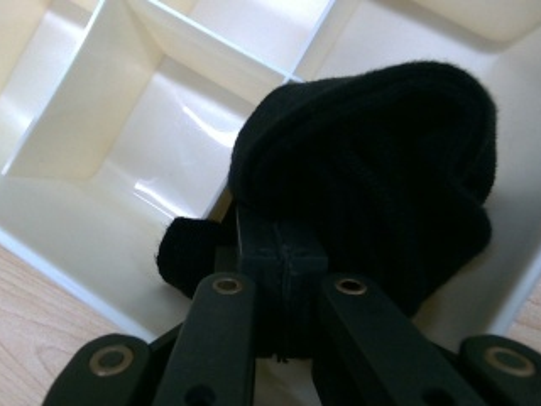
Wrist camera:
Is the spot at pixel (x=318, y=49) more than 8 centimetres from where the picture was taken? yes
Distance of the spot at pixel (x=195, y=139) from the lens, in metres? 0.148
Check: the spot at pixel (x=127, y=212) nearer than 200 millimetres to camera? yes
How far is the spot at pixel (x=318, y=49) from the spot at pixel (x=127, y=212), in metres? 0.097
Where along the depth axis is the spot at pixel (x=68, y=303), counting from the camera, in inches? 5.9
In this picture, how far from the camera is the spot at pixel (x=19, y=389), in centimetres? 14.9
